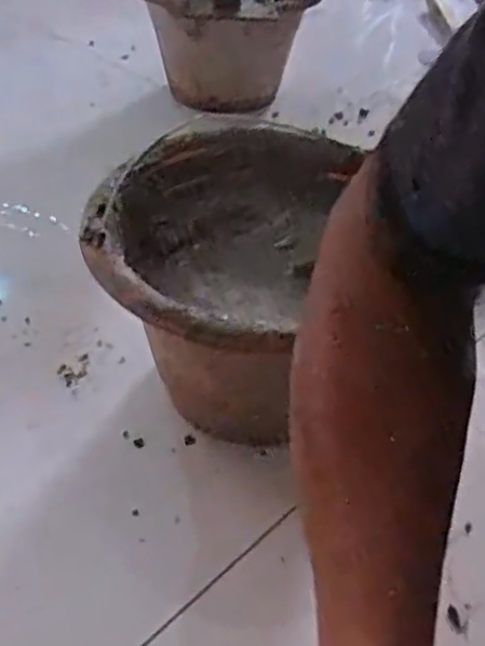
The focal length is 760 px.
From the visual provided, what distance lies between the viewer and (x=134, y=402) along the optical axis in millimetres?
623

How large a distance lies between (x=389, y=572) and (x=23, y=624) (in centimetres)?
27.4

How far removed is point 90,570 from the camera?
51.4 cm

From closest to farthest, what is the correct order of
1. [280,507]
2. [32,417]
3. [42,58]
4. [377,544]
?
1. [377,544]
2. [280,507]
3. [32,417]
4. [42,58]

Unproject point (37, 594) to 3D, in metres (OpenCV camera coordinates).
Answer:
(-0.129, 0.169, 0.500)

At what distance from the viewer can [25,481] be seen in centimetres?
56.5

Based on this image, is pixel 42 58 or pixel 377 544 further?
pixel 42 58

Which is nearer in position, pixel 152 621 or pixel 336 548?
pixel 336 548

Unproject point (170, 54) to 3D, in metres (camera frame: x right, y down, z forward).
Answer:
(-0.099, -0.368, 1.012)

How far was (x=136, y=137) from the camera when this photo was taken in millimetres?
1088

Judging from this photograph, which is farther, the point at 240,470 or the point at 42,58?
the point at 42,58

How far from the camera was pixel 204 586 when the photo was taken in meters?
0.509

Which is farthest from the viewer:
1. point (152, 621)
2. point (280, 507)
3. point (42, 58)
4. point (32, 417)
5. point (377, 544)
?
point (42, 58)

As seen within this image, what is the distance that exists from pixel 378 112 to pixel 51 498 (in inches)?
29.77

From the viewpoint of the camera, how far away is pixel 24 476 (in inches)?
22.36

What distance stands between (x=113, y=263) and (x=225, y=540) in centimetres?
20.1

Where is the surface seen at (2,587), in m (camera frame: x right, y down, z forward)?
(-0.151, 0.165, 0.502)

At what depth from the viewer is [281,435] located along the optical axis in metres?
0.596

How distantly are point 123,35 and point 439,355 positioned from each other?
1093 mm

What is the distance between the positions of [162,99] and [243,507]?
2.402 feet

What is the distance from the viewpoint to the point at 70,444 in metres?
0.595

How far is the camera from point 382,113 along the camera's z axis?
1.077 metres

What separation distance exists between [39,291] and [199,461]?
0.264m
